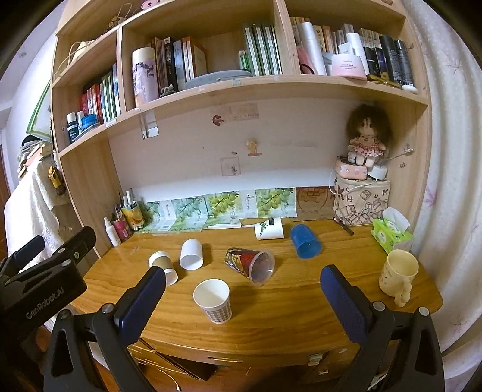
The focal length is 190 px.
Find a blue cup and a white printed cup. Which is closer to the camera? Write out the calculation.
Blue cup: pixel (305, 241), depth ≈ 47.3 cm
White printed cup: pixel (269, 228), depth ≈ 55.9 cm
Depths: 47.3 < 55.9
Closer: blue cup
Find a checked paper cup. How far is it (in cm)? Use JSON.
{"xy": [214, 301], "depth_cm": 31.9}
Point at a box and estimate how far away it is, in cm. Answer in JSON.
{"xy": [360, 184], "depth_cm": 51.0}
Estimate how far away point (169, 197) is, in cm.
75.9
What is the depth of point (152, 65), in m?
0.31
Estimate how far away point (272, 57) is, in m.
0.36
